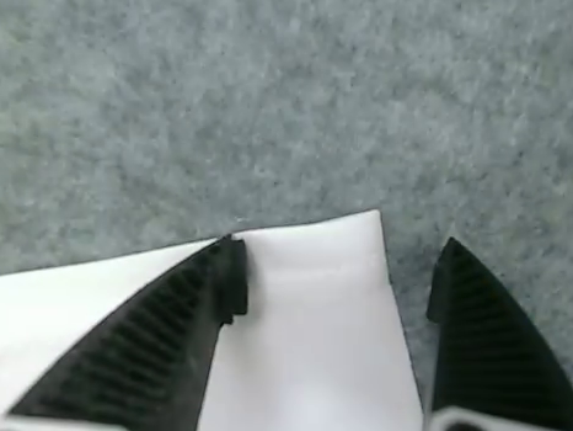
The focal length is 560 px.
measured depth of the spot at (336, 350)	5 inches
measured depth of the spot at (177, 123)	5 inches
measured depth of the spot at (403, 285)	5 inches
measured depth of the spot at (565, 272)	5 inches
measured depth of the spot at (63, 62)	4 inches
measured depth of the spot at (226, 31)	4 inches
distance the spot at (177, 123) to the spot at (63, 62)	1 inch
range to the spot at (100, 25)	4 inches
